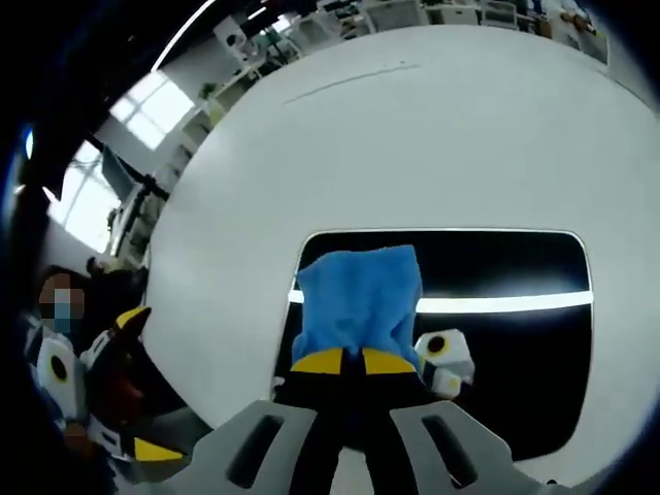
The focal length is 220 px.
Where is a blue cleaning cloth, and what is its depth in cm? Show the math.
Pixel: (361, 294)
Edges: (305, 300), (415, 308)
Size in pixels = √((415 - 305)² + (308 - 300)²) = 110 px
Actual size ≈ 6.2 cm
Distance from the camera = focal length × actual size / size in pixels = 220 × 6.2 / 110 = 12.4 cm
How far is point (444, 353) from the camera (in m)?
0.109
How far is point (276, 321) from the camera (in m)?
0.174
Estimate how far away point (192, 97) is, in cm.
297.7
